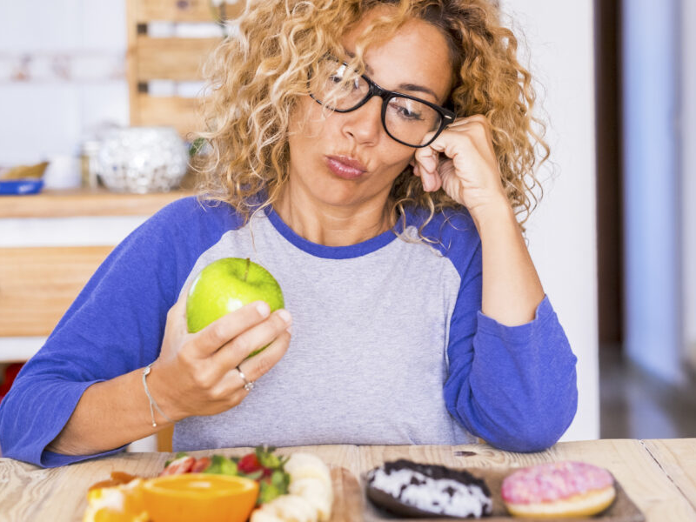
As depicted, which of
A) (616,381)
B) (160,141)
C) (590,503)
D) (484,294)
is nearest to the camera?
(590,503)

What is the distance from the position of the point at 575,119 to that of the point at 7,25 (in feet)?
5.73

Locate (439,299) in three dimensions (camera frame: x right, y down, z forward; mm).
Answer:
(135, 57, 1217)

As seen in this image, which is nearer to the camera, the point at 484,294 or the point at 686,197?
the point at 484,294

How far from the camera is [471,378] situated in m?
1.13

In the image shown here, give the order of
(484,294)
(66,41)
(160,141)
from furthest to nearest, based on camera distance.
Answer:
(66,41)
(160,141)
(484,294)

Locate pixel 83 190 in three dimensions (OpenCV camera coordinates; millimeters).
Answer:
(-692, -185, 2170)

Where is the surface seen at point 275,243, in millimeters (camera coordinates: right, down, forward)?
(-106, -26, 1211)

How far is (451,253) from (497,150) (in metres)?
0.19

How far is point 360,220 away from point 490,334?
0.96ft

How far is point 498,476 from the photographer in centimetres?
80

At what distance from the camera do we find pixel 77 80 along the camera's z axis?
2.47m

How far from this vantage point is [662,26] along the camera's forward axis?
379 cm

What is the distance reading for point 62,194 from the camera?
197cm

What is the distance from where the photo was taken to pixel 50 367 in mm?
1037

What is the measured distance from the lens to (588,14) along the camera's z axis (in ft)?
5.09

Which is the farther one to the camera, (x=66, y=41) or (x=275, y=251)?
(x=66, y=41)

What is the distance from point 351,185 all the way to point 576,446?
0.46 m

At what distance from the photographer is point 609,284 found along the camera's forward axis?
16.5ft

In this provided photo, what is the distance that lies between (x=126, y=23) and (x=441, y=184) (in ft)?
4.88

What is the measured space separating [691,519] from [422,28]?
72 centimetres

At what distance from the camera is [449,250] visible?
126 centimetres
